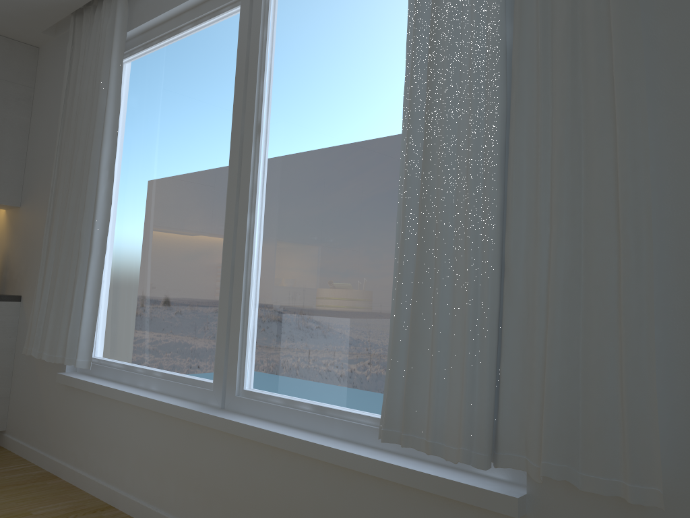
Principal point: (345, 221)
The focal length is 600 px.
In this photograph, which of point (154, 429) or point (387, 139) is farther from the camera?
point (154, 429)

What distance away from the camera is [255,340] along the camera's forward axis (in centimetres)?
246

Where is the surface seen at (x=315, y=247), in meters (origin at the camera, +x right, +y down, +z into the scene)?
(-0.12, 0.10, 2.30)

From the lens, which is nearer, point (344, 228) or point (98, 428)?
point (344, 228)

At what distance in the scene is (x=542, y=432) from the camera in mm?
1431

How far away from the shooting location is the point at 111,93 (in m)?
3.29

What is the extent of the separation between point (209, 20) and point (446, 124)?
1.74m

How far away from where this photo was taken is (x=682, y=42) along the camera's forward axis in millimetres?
1430

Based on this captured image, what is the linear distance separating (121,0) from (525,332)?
2946 mm

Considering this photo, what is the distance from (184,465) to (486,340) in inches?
62.8

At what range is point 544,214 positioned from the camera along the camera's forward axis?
4.99ft

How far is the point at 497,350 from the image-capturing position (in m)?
1.56

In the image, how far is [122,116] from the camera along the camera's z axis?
3482mm

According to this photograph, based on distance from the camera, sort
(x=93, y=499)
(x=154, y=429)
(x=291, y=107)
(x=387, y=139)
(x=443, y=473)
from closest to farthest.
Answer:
(x=443, y=473), (x=387, y=139), (x=291, y=107), (x=154, y=429), (x=93, y=499)

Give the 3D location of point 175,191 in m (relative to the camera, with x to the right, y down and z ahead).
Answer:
(-0.85, -0.15, 3.00)

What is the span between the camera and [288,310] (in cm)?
235

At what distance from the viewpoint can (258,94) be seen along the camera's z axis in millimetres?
2624

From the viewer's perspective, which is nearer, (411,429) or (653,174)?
(653,174)

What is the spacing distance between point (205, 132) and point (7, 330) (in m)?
2.09

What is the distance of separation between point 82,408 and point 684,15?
317cm

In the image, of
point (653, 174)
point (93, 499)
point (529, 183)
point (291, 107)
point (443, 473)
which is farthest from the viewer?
point (93, 499)

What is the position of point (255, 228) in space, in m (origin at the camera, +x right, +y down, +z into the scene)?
(-0.38, 0.03, 2.54)

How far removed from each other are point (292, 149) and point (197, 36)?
3.38 ft
